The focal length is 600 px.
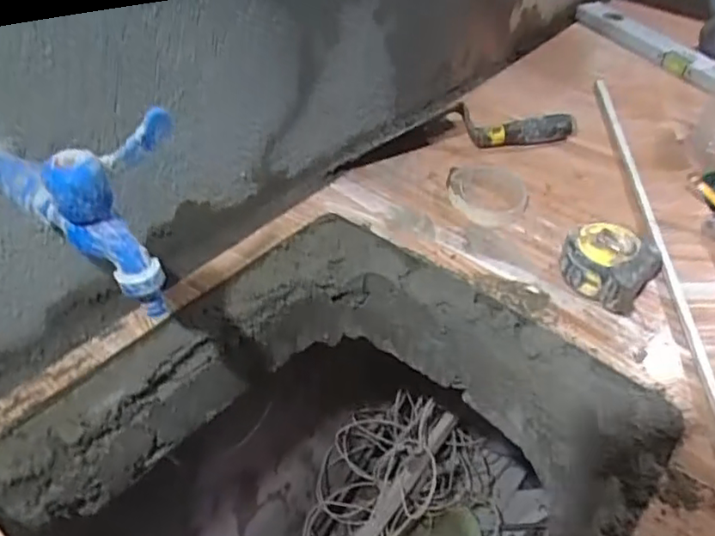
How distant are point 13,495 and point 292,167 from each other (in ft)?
1.341

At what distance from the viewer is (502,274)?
1.932ft

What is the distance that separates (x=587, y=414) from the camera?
48.2 cm

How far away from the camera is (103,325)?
561 millimetres

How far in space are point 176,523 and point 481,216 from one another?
676 millimetres

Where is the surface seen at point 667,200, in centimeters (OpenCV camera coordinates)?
(35.3, -7.7, 66.0)

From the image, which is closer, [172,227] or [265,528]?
[172,227]

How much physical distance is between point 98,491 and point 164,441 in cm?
6.6

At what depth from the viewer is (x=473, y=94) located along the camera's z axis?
0.884m

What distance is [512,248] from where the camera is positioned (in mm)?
617

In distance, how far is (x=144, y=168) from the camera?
52.6 cm

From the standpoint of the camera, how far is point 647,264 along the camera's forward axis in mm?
545

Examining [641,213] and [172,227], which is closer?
[172,227]

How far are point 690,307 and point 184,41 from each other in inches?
19.67

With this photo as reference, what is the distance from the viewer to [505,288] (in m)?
0.576

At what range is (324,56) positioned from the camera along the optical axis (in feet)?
1.980

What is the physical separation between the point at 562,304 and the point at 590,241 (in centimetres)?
6.5

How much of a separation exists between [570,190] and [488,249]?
15.5 centimetres

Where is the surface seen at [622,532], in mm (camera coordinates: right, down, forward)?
(184, 183, 404)

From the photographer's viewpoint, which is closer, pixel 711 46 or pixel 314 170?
pixel 314 170

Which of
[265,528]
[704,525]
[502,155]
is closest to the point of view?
[704,525]

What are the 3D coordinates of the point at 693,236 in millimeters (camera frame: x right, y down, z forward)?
(355, -33, 611)

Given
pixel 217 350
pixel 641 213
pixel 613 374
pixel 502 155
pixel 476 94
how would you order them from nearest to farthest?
pixel 613 374 → pixel 217 350 → pixel 641 213 → pixel 502 155 → pixel 476 94
